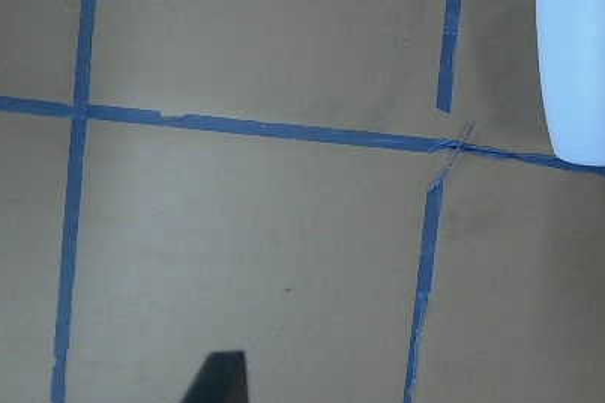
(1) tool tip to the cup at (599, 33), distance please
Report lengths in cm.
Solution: The cup at (599, 33) is 27.7 centimeters away.
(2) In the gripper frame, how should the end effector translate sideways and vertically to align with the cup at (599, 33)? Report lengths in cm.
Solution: Move the gripper 9.6 centimeters to the right and 7.6 centimeters up.
